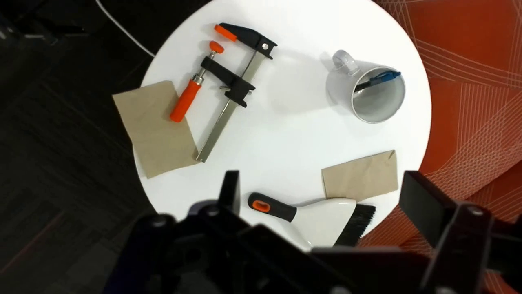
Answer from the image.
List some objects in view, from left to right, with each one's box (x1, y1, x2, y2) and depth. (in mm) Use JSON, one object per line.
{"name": "brown paper napkin", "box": [113, 81, 198, 178], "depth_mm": 555}
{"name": "white brush", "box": [248, 192, 376, 247], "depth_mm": 660}
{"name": "brown paper napkin", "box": [322, 150, 398, 202], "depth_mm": 644}
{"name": "white mug", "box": [327, 50, 405, 123], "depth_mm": 509}
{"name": "blue pen", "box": [354, 71, 401, 92], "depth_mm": 448}

